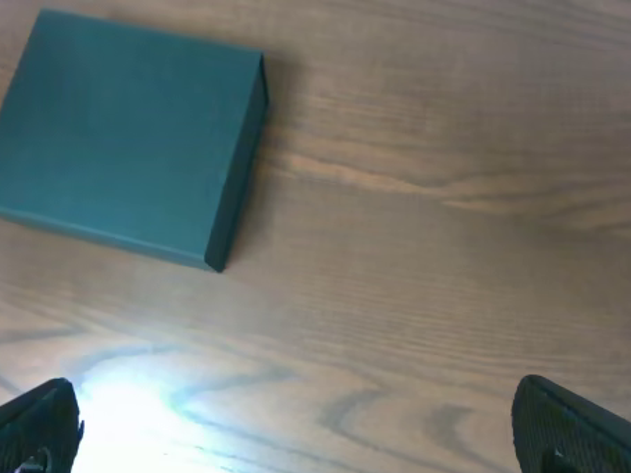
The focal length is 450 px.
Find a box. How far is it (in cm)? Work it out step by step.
Location: (115, 167)
Edge pixels: (95, 240), (147, 30)
Apparent span = sqrt((147 - 95)^2 + (240 - 30)^2) = 216 px
Actual span ≈ 18.3 cm
Distance = focal length * actual span / apparent span = 450 * 18.3 / 216 = 38.1 cm
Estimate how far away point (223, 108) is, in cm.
36.4
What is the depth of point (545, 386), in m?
0.085
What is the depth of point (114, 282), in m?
0.425
